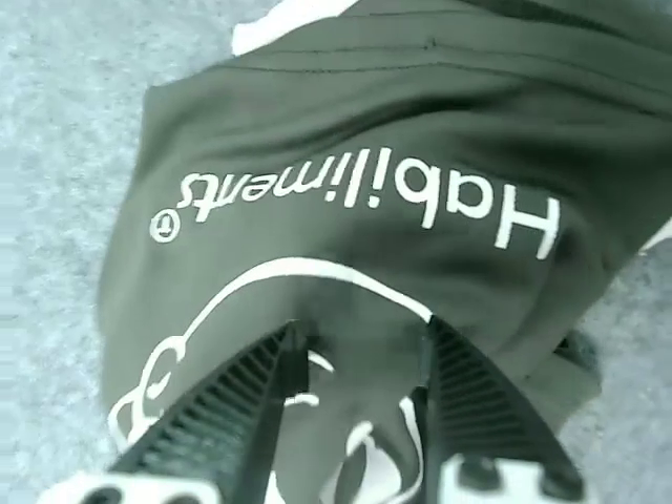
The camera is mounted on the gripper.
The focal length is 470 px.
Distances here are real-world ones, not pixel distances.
Between the point at 347,398 and the point at 354,458, the distance is 1.4 inches.
The straight-line distance between the dark green shirt at 347,201 and the point at 649,101 is 3.7 inches.
The dark green shirt at 347,201 appears at a camera distance of 5.1 inches.
Along the camera's viewing axis, the point at 83,464 is 9.9 inches out.
The point at 354,458 lies at roughly 6.1 inches from the camera.
Seen from the camera, the point at 649,101 lies at a depth of 5.5 inches.
